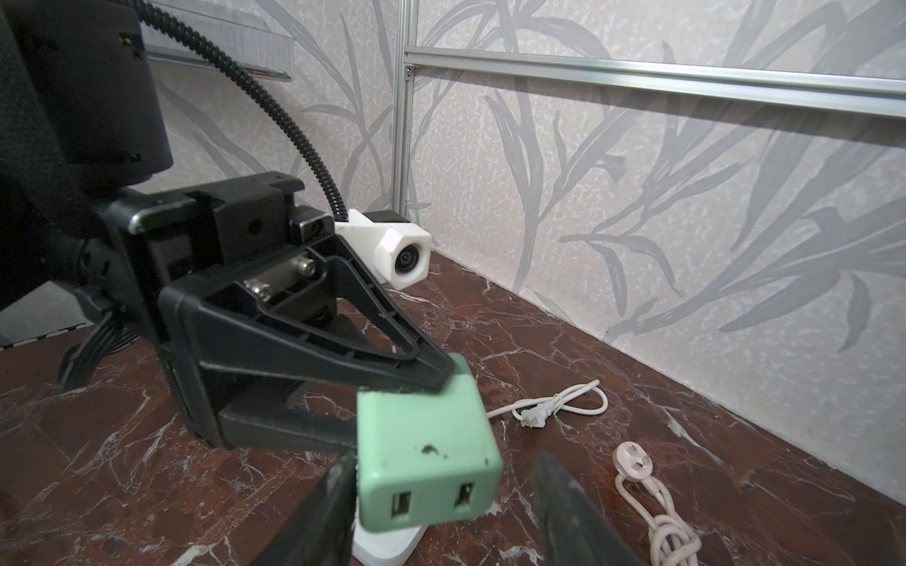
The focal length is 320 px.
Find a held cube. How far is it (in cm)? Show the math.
Pixel: (426, 460)
Endpoints: (357, 454), (492, 431)
Apparent span = sqrt((492 - 357)**2 + (454 - 431)**2) = 137 px
Real span ~ 3.9 cm
Distance = focal length * real span / apparent span = 320 * 3.9 / 137 = 9.1 cm
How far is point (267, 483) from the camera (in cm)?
31.8
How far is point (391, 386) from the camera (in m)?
0.102
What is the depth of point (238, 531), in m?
0.283
